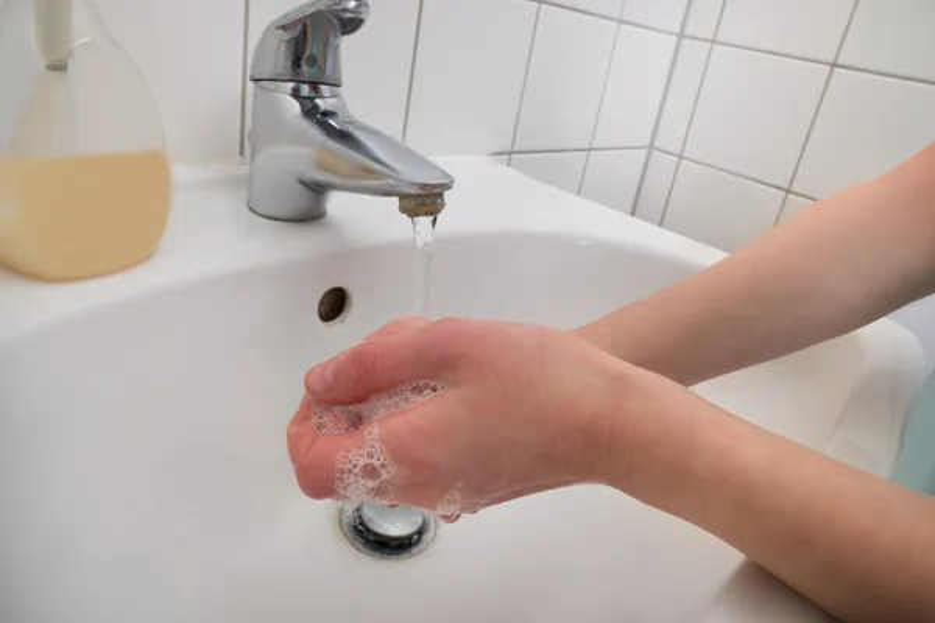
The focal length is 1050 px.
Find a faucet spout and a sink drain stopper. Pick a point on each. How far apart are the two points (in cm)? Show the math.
Faucet spout: pixel (324, 154), depth ≈ 61.2 cm
Sink drain stopper: pixel (387, 530), depth ≈ 66.8 cm
Offset across the image ≈ 23.3 cm
Depth offset = 66.8 − 61.2 = 5.6 cm
Distance = √(offset across the image² + depth offset²) = √(23.3² + 5.6²) = 24.0 cm
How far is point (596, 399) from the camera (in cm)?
46.8
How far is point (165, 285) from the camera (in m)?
0.560
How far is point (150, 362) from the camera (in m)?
0.559
